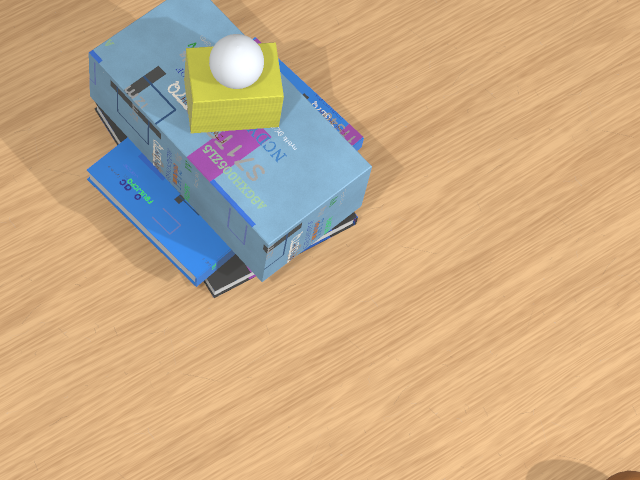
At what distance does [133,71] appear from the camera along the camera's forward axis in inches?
57.54

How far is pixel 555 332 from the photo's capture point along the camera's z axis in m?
1.517

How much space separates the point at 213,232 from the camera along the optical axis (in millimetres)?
1488

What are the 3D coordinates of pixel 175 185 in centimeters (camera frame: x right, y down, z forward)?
(-12.2, -4.6, 149.6)

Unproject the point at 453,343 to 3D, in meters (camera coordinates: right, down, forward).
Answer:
(0.113, 0.088, 1.503)

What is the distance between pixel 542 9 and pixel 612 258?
0.847ft

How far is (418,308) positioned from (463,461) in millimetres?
139

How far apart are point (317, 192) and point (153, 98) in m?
0.156

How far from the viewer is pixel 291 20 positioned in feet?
5.331

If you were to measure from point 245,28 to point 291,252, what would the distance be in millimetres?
255

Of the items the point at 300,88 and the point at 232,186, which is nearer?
the point at 232,186

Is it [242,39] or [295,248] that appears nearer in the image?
[242,39]

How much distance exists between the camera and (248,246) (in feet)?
4.742

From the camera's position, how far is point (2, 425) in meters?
1.433

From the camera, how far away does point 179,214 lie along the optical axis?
1492 mm

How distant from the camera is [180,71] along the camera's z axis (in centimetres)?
146.6
